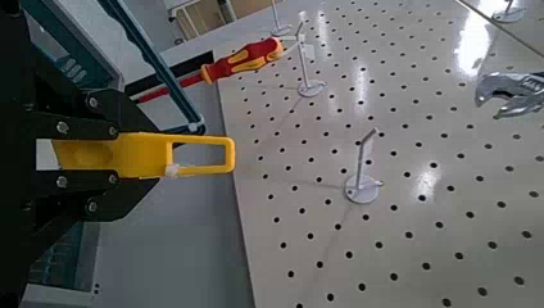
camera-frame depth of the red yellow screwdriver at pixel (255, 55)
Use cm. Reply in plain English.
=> About 32.0 cm from the camera.
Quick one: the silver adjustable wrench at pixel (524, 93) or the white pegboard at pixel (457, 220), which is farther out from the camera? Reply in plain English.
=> The white pegboard, it's more distant.
